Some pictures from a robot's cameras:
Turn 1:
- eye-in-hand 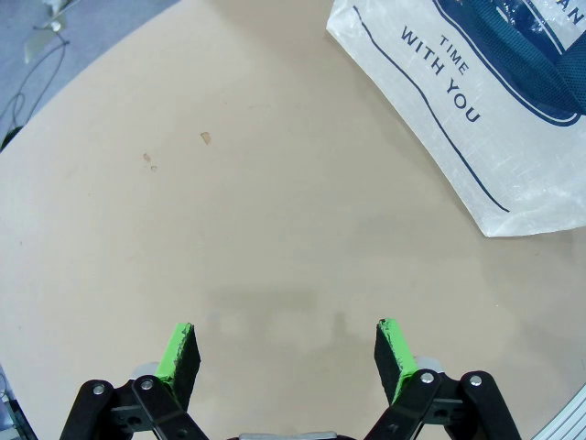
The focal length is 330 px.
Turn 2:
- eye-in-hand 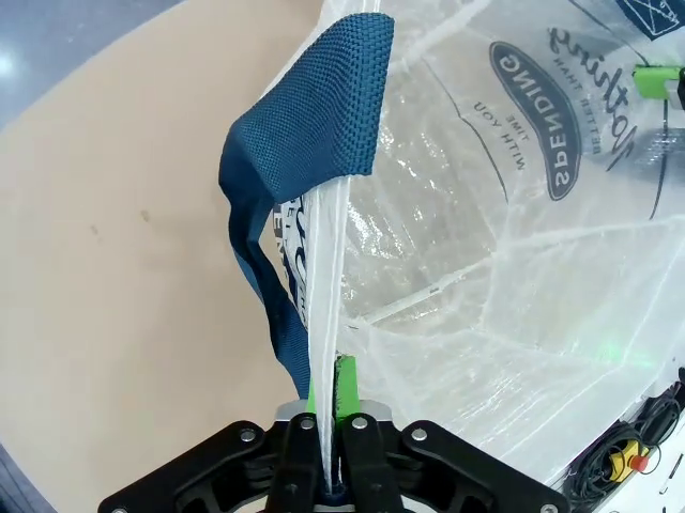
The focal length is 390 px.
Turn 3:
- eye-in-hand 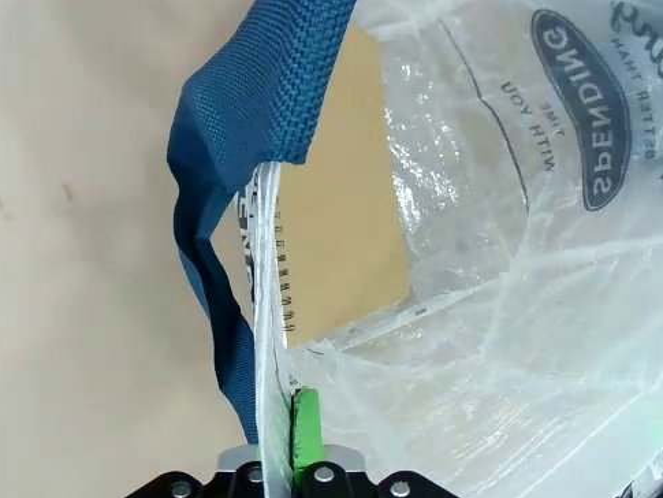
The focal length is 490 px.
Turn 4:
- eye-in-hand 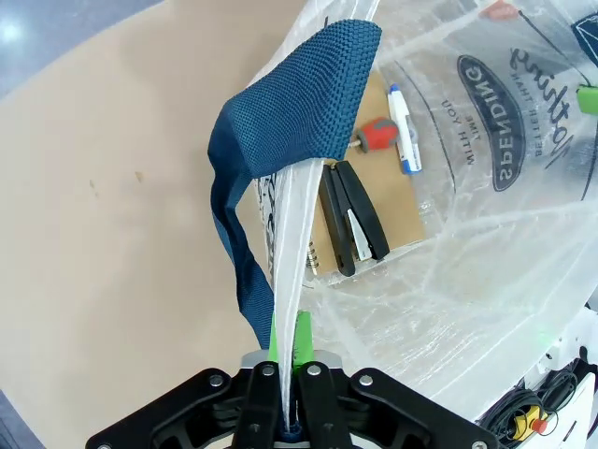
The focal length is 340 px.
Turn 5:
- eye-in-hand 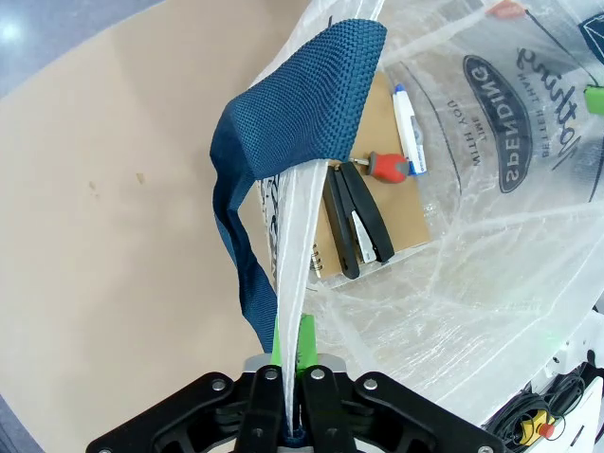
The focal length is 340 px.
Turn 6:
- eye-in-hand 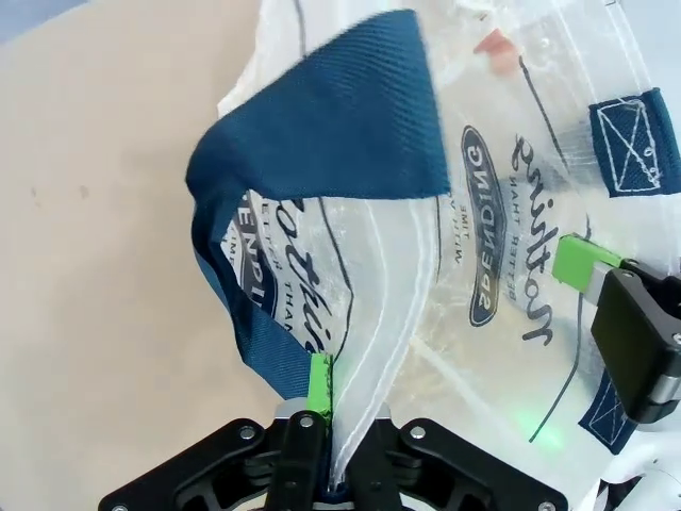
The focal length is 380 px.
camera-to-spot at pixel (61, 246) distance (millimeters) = 314
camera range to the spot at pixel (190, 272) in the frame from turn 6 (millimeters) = 365
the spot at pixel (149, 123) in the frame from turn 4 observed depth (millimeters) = 350
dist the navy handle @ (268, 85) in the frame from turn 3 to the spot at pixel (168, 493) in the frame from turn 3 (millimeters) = 95
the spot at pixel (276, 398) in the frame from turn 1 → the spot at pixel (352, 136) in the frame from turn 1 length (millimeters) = 243
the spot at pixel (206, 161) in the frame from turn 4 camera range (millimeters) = 372
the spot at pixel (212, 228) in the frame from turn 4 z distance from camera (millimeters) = 384
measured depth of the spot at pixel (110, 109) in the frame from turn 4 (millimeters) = 335
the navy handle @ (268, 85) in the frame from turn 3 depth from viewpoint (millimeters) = 113
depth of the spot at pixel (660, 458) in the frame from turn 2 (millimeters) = 683
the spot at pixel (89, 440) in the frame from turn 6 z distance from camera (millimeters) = 357
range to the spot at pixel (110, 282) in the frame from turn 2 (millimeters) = 357
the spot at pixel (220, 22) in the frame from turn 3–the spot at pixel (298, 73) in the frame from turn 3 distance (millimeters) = 321
